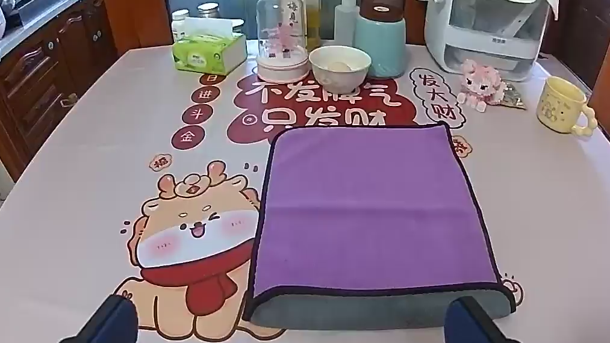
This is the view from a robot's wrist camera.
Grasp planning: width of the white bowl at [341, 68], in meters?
Just about 0.097 meters.
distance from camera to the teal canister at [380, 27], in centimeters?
It's about 62.5 centimeters away.
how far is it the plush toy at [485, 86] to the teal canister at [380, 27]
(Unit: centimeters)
Straight line: 22.5 centimeters.
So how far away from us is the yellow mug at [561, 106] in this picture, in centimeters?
Estimated at 54.2 centimeters.
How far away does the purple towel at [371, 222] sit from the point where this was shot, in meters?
Its depth is about 0.447 meters.
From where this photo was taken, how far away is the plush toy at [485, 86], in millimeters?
Looks like 601 millimeters.
